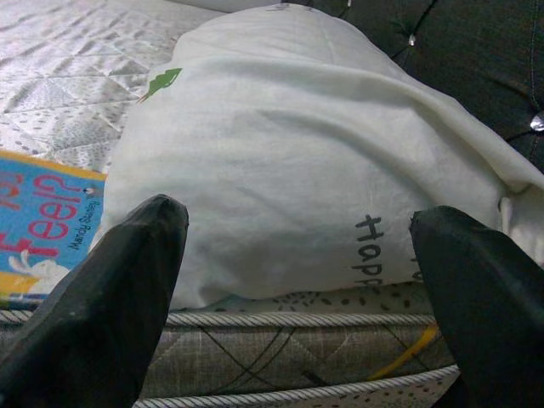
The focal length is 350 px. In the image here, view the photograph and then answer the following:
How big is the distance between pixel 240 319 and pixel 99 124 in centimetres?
35.2

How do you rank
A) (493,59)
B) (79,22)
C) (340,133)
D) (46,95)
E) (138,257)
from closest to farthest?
(138,257) → (340,133) → (493,59) → (46,95) → (79,22)

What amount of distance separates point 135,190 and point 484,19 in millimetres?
407

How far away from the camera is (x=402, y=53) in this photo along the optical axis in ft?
1.738

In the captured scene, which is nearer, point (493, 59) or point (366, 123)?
point (366, 123)

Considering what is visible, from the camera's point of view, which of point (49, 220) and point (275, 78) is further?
point (49, 220)

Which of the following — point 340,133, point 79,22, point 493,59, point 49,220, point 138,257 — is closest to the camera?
point 138,257

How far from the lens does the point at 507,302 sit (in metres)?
0.063

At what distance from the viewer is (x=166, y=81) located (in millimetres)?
306

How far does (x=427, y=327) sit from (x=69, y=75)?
0.628 metres

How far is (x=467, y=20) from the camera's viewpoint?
0.406 m

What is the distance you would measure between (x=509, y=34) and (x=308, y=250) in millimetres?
315

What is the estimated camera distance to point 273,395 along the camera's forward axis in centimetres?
27.8

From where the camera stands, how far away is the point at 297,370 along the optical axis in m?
0.280

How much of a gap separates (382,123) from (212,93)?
0.417ft

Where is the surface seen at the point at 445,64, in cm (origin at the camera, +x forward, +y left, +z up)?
(43.4, -21.8, 17.0)

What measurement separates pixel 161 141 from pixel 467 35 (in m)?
0.375

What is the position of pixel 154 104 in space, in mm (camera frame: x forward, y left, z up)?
(280, 95, 77)

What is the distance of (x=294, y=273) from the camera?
24.7 cm

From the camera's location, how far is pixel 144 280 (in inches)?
2.76

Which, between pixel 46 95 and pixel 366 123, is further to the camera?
pixel 46 95

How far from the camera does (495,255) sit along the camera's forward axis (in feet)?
0.225

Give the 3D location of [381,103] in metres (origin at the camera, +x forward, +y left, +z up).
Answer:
(0.243, -0.076, 0.068)
